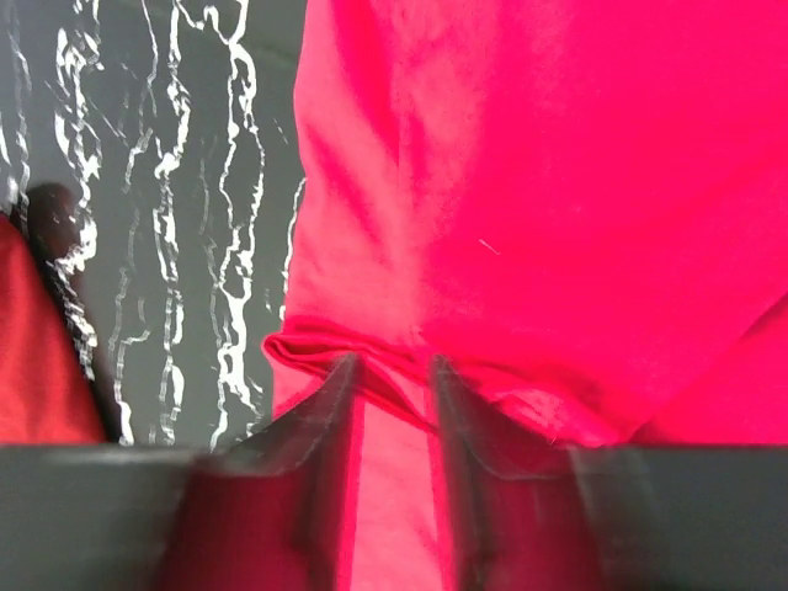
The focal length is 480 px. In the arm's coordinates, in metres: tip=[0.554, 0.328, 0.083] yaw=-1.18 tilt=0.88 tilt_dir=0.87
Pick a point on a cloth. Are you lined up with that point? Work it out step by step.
Cloth: pixel (546, 202)
Going straight down, the gripper lands at: (458, 335)
Gap right in the picture ≈ 0.032 m
Gap up in the picture ≈ 0.051 m
Picture right, in the arm's axes = (cos(yaw), sin(yaw)) = (cos(-1.18), sin(-1.18)) = (0.381, -0.925)
Picture up, in the arm's axes = (-sin(yaw), cos(yaw)) = (0.925, 0.381)
Move = gap right × picture right + gap up × picture up = 0.032 × (0.381, -0.925) + 0.051 × (0.925, 0.381) = (0.059, -0.010) m
New position = tip + move = (0.554, 0.328) + (0.059, -0.010) = (0.613, 0.318) m
Length of the move = √(0.059² + (-0.010)²) = 0.060 m
Lined up (within 0.02 m)? 0.060 ≥ 0.02, so no
